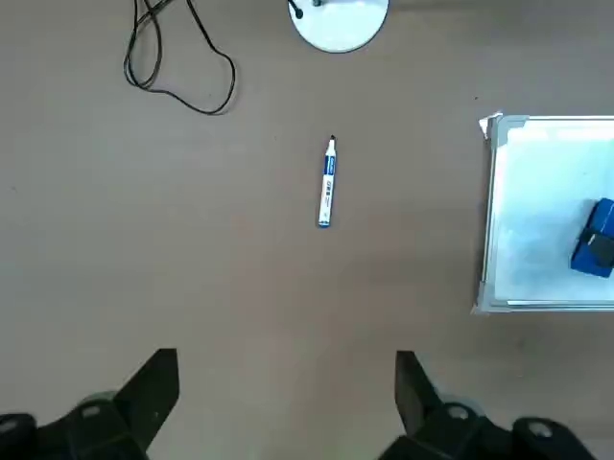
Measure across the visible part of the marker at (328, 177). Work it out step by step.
Physical size ≈ 13.5 cm
Edges: (323, 226), (333, 136)
Size in pixels = √((333 − 323)² + (226 − 136)²) = 91 px
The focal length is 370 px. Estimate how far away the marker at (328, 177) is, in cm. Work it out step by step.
Depth = focal length × physical size / size in pixels = 370 × 13.5 / 91 = 54.9 cm
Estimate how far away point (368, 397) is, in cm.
61.6
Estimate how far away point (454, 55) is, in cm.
52.7
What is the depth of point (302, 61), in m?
0.535
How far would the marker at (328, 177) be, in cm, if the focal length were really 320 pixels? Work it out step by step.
Depth = focal length × physical size / size in pixels = 320 × 13.5 / 91 = 47.5 cm
